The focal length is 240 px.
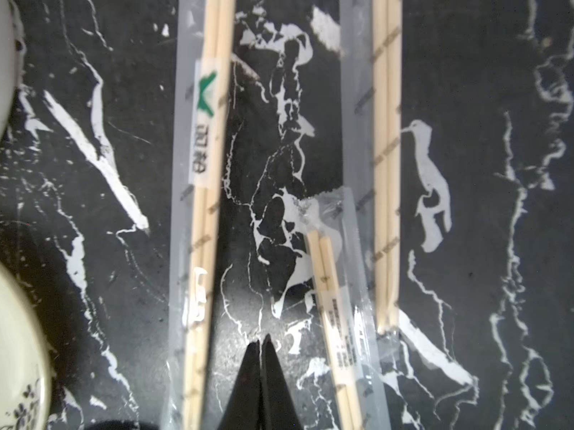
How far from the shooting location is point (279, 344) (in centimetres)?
12.0

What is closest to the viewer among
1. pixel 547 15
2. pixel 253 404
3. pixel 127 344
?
pixel 253 404

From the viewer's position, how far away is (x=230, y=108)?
0.107 meters

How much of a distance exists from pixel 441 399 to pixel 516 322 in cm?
4.7

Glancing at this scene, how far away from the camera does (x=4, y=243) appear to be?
11.7 cm

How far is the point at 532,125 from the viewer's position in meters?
0.106

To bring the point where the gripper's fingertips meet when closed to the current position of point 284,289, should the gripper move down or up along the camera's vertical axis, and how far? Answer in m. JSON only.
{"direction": "up", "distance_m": 0.018}

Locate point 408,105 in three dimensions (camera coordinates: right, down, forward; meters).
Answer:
(0.049, -0.042, 0.106)

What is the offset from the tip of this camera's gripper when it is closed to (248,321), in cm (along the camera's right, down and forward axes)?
(-1.5, -0.2, 2.4)

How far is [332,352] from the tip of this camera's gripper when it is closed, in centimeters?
3.8

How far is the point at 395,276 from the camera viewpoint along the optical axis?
11.4 centimetres

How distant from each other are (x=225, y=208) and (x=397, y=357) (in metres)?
0.105

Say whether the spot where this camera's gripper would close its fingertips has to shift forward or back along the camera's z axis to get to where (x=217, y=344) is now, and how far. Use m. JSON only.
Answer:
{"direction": "forward", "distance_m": 0.027}

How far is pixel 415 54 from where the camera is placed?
0.103 m

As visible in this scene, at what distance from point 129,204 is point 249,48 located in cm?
8.9

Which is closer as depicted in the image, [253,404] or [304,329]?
[253,404]

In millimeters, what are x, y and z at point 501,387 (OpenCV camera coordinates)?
(97, 74, 120)

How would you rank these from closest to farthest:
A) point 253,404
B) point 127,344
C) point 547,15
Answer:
point 253,404 < point 547,15 < point 127,344

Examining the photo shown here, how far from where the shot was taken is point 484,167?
0.108 m

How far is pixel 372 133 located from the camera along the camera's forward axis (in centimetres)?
10.7

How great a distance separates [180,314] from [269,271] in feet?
0.168

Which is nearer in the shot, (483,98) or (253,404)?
(253,404)

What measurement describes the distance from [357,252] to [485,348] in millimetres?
71

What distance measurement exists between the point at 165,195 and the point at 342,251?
0.088 meters

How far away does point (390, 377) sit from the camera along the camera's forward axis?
121 millimetres

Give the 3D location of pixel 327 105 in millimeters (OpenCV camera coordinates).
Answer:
(17, -44, 106)
